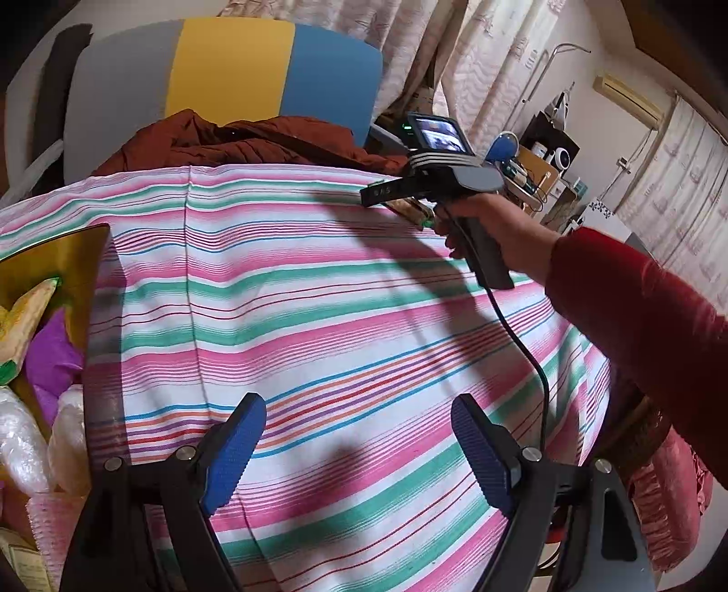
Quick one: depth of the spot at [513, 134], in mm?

1521 millimetres

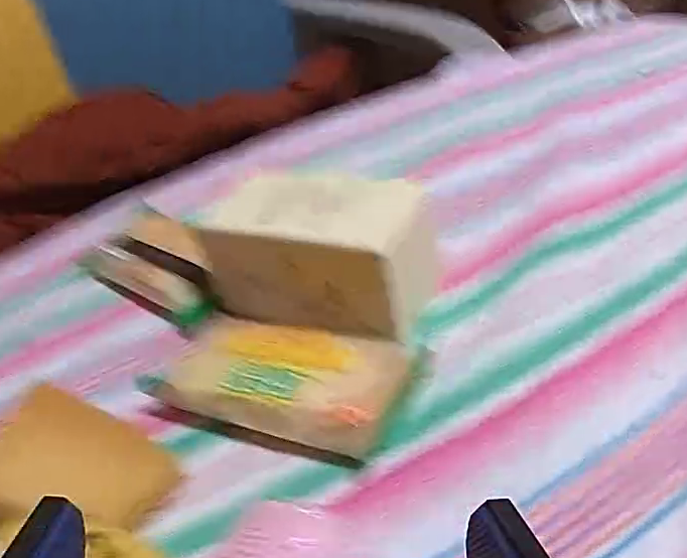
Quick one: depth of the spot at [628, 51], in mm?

484 millimetres

